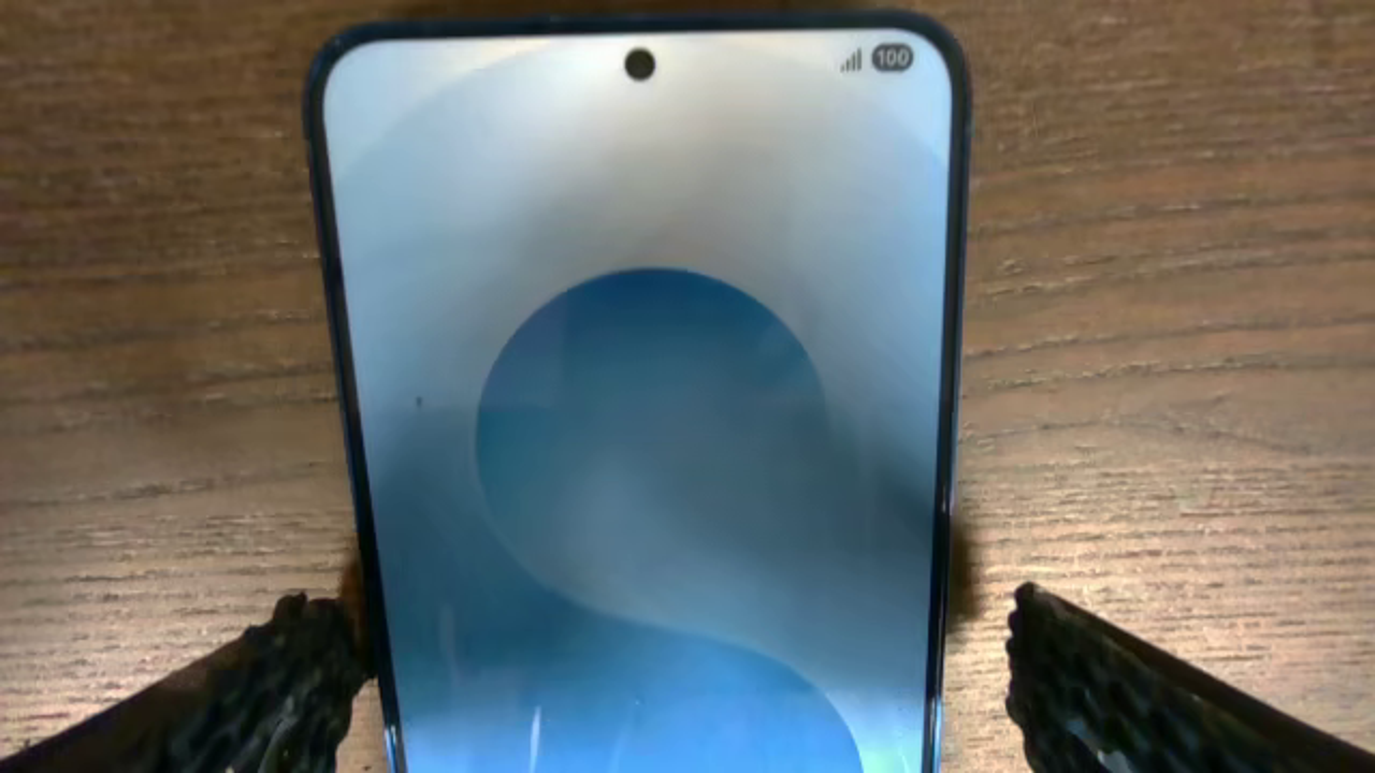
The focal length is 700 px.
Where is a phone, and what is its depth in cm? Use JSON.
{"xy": [641, 200], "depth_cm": 8.0}
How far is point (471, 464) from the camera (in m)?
0.086
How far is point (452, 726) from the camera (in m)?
0.093
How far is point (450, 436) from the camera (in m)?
0.085
